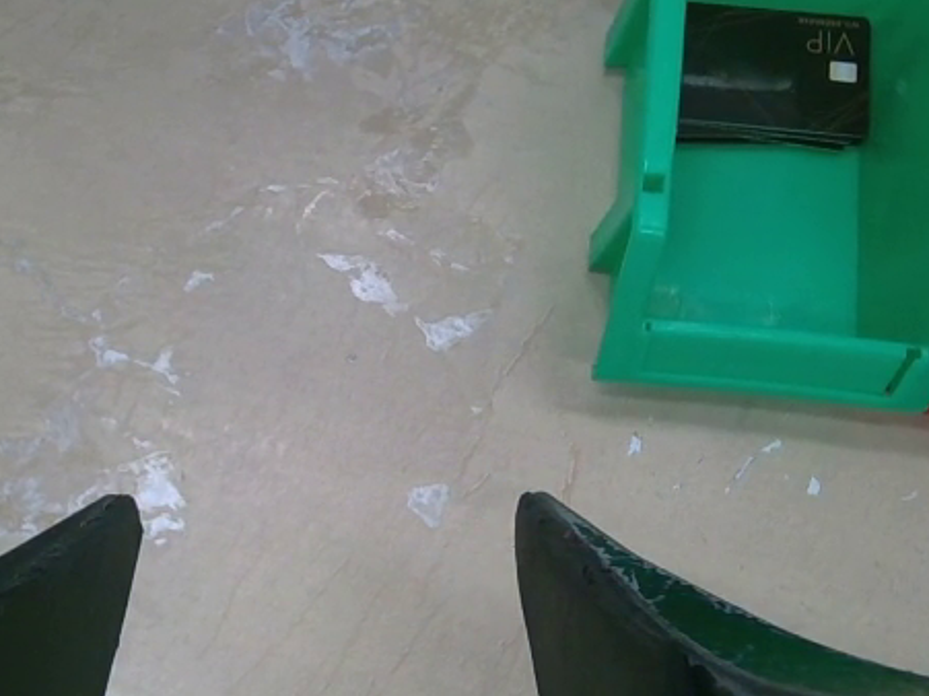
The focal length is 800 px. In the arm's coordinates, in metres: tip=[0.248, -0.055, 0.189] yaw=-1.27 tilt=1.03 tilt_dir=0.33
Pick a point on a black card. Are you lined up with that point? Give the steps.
Black card: at (773, 77)
Going straight down, the gripper lands at: (368, 527)
Error right in the picture ≈ 0.170 m
Error up in the picture ≈ 0.182 m
Picture right, in the arm's axes = (cos(yaw), sin(yaw)) = (cos(-1.27), sin(-1.27)) = (0.296, -0.955)
Picture up, in the arm's axes = (-sin(yaw), cos(yaw)) = (0.955, 0.296)
Move = error right × picture right + error up × picture up = 0.170 × (0.296, -0.955) + 0.182 × (0.955, 0.296) = (0.224, -0.108) m
Target = tip + move = (0.248, -0.055) + (0.224, -0.108) = (0.472, -0.163) m
Distance to move = √(0.224² + (-0.108)²) = 0.249 m
Lined up (within 0.02 m)? 0.249 ≥ 0.02, so no
